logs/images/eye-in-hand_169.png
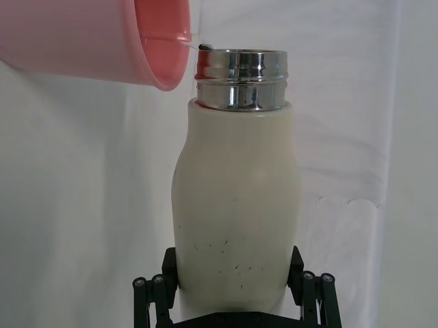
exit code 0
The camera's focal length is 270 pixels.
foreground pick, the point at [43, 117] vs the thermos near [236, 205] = thermos near [236, 205]
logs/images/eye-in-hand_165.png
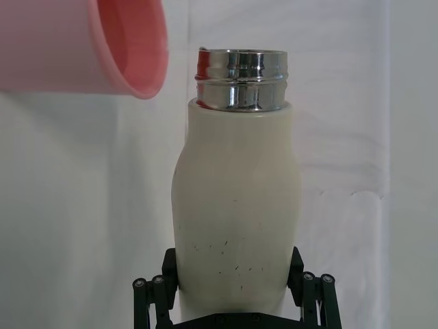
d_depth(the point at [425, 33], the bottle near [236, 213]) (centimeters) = 25.4
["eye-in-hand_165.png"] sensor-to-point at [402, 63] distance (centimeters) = 37.3
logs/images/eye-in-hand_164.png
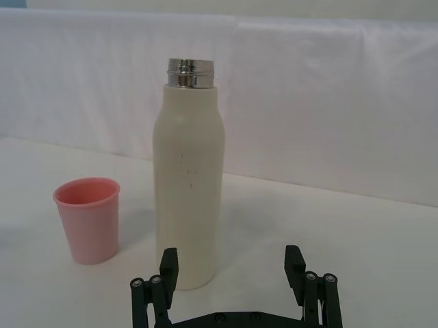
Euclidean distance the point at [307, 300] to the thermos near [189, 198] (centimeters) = 13.3
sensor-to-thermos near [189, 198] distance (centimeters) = 24.1
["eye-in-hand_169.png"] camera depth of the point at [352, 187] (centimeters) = 37.4
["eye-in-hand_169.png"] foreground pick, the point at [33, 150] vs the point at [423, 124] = point at [33, 150]
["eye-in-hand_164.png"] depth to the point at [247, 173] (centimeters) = 56.4
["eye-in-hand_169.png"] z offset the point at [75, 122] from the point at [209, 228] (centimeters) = 6.7
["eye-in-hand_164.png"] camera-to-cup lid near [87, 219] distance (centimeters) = 27.7
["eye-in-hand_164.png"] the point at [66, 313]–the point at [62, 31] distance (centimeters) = 53.9
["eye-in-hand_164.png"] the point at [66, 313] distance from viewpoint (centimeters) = 24.7
